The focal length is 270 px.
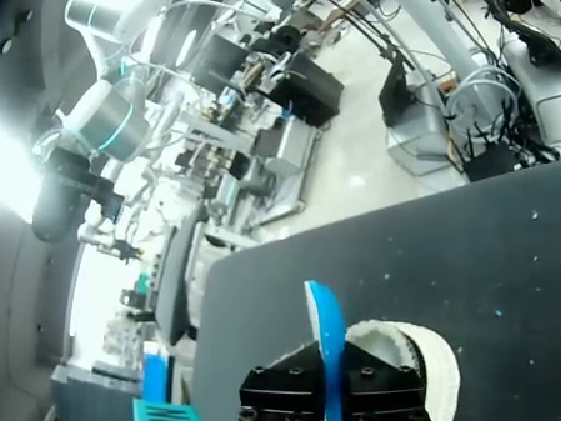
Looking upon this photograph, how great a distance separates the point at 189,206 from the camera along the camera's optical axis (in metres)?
4.395

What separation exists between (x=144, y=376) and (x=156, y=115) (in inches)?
65.21

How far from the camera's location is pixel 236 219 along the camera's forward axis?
2.971 m

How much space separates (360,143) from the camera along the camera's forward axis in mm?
1600

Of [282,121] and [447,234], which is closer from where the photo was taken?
[447,234]

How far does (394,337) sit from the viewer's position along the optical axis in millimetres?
121

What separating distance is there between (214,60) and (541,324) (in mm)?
2288

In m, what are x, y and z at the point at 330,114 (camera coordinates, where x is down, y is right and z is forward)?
(-0.789, 0.373, 2.023)

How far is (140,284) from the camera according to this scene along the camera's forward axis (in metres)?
4.171

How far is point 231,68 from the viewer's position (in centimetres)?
189.9

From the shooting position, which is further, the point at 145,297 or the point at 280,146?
the point at 145,297

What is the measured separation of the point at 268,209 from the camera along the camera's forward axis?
7.329 feet

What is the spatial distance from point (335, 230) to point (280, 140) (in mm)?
1756

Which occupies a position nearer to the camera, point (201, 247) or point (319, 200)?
point (201, 247)

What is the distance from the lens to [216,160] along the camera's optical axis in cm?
394.2

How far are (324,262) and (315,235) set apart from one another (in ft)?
0.147

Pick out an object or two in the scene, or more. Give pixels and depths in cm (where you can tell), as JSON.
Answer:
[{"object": "cream sneaker", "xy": [429, 367], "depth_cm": 10.3}, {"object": "blue insole", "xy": [326, 332]}]

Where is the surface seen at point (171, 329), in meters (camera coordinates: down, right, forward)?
(0.523, -0.535, 1.078)
